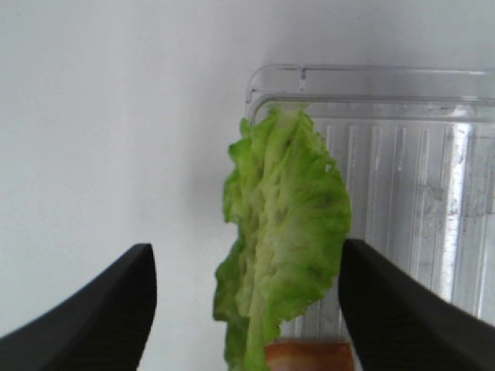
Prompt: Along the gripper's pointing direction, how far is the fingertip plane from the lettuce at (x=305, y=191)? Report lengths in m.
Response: About 0.013 metres, forward only.

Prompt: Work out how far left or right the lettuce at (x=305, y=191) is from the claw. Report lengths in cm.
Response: Something like 2.0 centimetres right.

